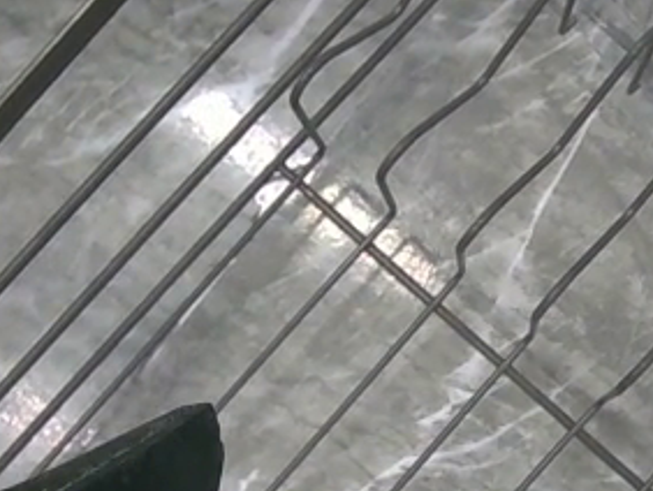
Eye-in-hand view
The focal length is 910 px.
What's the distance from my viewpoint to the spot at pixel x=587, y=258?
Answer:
Around 12.3 inches.
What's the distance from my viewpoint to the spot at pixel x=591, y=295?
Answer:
Around 12.2 inches.
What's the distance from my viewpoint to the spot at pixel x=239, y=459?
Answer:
Around 12.8 inches.
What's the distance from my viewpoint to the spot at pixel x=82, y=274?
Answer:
Around 13.6 inches.
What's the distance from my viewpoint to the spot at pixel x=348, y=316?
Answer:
Around 12.8 inches.
